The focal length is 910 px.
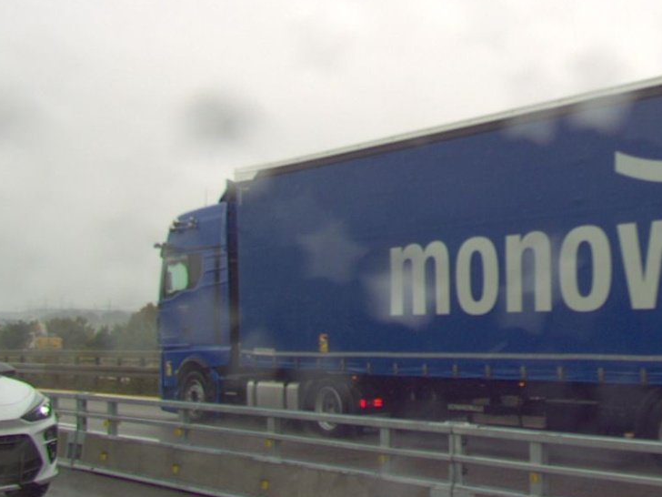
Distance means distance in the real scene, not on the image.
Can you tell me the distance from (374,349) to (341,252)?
1489 millimetres

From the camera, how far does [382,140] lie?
12220 mm

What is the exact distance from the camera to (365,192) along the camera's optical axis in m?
12.5

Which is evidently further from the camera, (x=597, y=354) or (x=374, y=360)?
(x=374, y=360)

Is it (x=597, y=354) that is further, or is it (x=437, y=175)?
(x=437, y=175)

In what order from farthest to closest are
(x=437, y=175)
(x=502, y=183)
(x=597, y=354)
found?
(x=437, y=175) → (x=502, y=183) → (x=597, y=354)

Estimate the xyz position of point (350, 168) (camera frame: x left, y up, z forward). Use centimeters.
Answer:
(-29, 106, 1271)

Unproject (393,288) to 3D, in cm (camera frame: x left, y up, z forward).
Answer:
(-82, -49, 1196)

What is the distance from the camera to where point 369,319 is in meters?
12.2

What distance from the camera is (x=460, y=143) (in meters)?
11.0

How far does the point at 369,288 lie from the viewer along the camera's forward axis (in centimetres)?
1225

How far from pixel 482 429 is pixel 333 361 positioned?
688 cm

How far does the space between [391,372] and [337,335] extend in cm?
142

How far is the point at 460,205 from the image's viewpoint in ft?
36.0

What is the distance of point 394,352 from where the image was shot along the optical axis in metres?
11.9

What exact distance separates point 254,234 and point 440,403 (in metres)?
4.79

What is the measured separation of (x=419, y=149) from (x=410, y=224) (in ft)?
3.06

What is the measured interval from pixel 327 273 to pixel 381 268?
141 centimetres

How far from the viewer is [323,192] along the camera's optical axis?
43.2 feet

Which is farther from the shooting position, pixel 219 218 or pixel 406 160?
pixel 219 218

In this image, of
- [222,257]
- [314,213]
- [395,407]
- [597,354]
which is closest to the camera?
[597,354]

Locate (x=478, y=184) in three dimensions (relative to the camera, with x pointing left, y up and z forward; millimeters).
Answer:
(-1762, 753, 10748)

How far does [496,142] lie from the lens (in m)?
10.6
